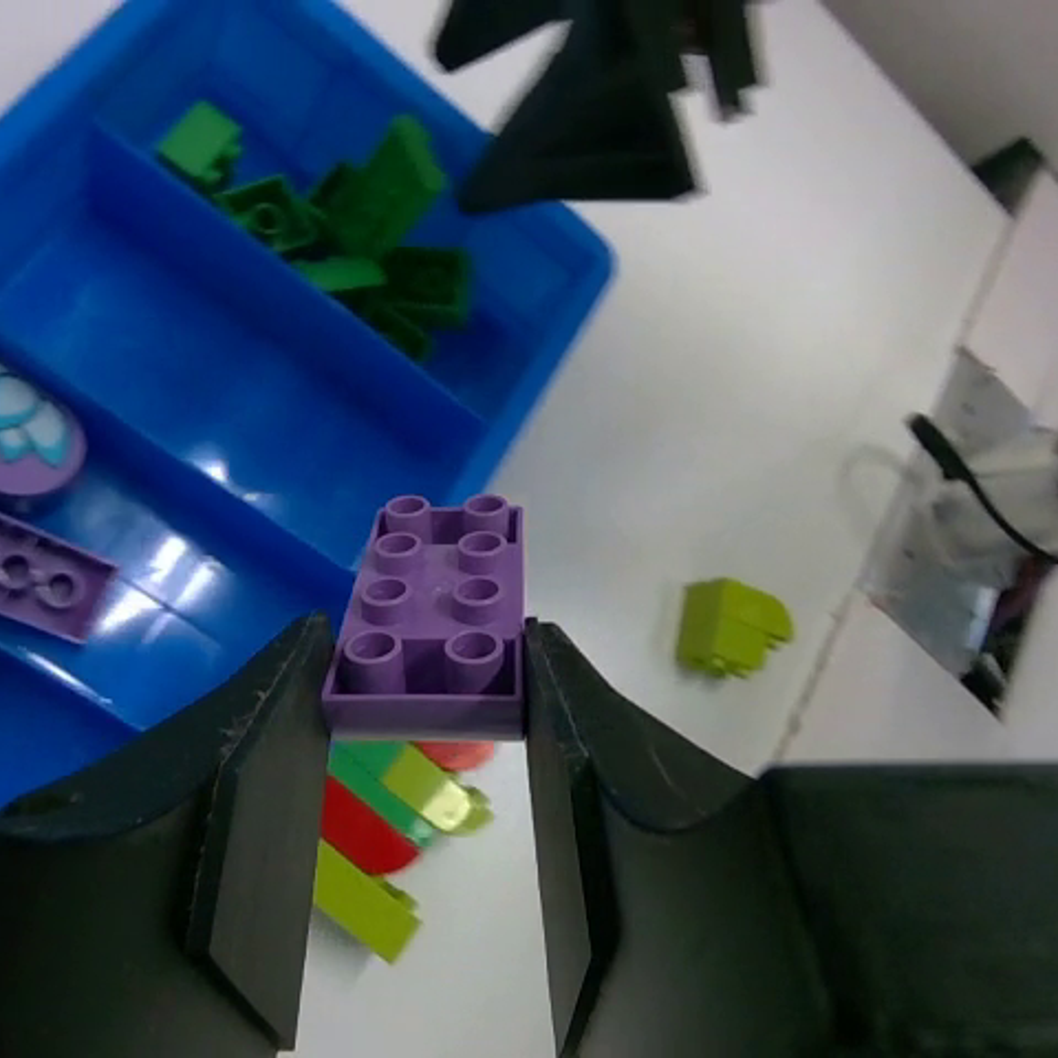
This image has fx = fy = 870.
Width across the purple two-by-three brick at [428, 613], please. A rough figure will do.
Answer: I'd say 3 cm.
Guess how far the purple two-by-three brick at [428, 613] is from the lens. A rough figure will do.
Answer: Close to 15 cm.
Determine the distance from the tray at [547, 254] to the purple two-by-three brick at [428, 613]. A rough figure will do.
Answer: Best guess: 26 cm.
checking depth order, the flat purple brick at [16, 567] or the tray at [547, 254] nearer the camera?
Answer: Closer: the flat purple brick
